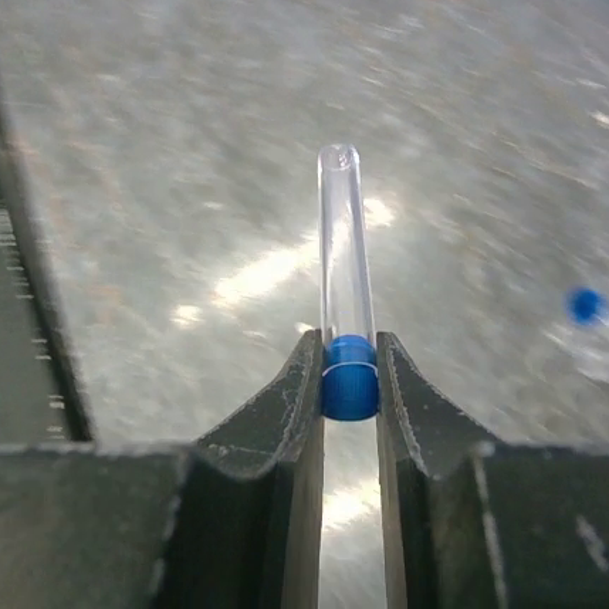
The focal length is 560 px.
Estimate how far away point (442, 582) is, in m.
0.06
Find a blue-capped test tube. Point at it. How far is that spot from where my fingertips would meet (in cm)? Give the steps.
Where the fingertips would meet: at (352, 347), depth ≈ 14.9 cm
Blue-capped test tube: at (348, 318), depth ≈ 13.3 cm
Ahead = object depth - fingertip depth = 13.3 - 14.9 = -1.6 cm
Right of the fingertips ≈ -0.1 cm
Down from the fingertips ≈ -0.9 cm
Distance = sqrt(ahead^2 + right^2 + down^2) = sqrt((-1.6)^2 + (-0.1)^2 + (-0.9)^2) = 1.8 cm
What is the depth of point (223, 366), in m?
0.33
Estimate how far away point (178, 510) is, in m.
0.03
